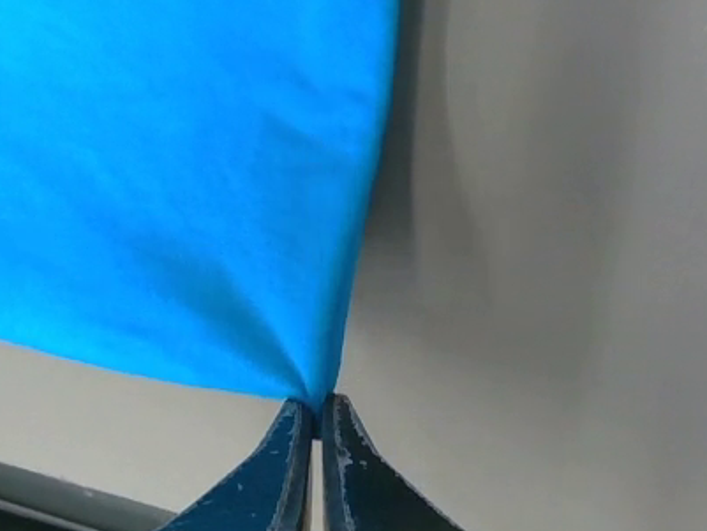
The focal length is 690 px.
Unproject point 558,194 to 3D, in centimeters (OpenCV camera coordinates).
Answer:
(4.2, -1.4, 14.4)

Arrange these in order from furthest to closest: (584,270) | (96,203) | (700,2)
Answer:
(96,203), (584,270), (700,2)

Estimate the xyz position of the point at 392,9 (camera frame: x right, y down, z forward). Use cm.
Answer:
(0.8, -5.0, 14.0)

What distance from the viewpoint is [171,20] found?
15.3 cm

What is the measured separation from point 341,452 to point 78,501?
0.186 metres

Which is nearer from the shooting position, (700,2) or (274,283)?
(700,2)

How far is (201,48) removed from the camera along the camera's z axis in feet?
0.501

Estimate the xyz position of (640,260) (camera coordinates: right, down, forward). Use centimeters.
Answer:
(5.8, -0.1, 14.1)

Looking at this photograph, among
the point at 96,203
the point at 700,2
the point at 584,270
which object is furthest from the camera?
the point at 96,203

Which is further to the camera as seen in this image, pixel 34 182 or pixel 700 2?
pixel 34 182

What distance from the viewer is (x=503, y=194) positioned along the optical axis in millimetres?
149

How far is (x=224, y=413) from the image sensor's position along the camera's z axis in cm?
20.2

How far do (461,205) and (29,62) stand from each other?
111 mm

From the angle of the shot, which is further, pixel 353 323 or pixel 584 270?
pixel 353 323

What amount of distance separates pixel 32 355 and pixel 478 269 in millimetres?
158

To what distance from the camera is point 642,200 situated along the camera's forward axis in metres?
0.138

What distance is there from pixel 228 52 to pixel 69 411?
0.472ft

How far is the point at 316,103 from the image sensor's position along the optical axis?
0.148 metres

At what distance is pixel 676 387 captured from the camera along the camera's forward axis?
0.147m

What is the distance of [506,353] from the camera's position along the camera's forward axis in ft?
0.524

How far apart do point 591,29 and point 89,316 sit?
0.134 meters

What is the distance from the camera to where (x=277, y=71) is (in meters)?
0.149

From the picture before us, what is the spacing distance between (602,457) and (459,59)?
0.095 m
